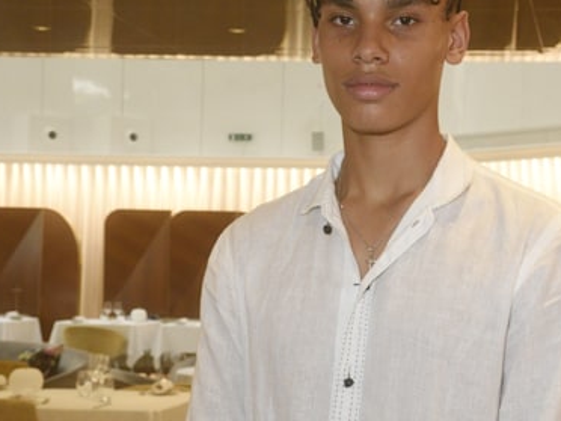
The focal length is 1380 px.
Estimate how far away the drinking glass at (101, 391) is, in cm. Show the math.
Endpoints: (104, 372), (101, 406)
Actual span ≈ 18.2 cm
Span in pixels = √((104 − 101)² + (406 − 372)²) = 34 px
Depth = focal length × actual span ÷ span in pixels = 1380 × 18.2 ÷ 34 = 738.7 cm
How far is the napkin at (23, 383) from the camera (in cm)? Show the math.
Endpoints: (7, 381), (44, 381)
Actual span ≈ 19.8 cm
Span in pixels = 44 − 7 = 37 px
Depth = focal length × actual span ÷ span in pixels = 1380 × 19.8 ÷ 37 = 738.5 cm
